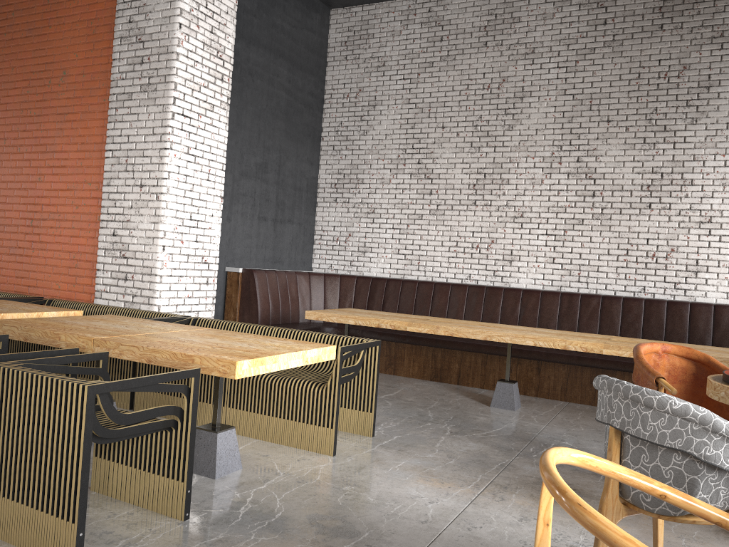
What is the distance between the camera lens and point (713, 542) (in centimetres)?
319

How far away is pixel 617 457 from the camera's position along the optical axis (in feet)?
7.80

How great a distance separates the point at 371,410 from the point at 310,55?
5.79m

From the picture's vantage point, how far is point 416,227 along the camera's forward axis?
8522 millimetres

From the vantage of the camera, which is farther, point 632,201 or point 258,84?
point 258,84

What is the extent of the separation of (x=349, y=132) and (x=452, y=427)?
5100 mm

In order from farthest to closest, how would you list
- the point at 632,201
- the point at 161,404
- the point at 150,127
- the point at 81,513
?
the point at 632,201
the point at 150,127
the point at 161,404
the point at 81,513

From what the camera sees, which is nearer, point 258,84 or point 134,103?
point 134,103

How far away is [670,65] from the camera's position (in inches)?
284

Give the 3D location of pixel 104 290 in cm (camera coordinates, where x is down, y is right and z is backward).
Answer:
(29, -251, -610)

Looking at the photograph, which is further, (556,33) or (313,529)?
(556,33)

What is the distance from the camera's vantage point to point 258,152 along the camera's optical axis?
7.91 metres

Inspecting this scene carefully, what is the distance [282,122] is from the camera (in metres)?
8.35

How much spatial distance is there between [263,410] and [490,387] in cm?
333

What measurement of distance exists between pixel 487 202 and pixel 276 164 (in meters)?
2.78

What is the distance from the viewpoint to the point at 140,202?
234 inches

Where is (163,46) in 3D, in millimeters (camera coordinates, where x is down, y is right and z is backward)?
(-1998, -1879, -5897)

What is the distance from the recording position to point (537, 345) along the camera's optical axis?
18.3 feet

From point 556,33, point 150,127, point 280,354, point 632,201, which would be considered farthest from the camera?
point 556,33

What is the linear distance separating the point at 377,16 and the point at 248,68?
2330 millimetres

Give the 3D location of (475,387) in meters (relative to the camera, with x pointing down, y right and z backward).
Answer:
(1.42, 1.25, -7.06)

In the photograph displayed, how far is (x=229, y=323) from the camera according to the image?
5.29 meters

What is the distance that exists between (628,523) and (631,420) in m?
1.40
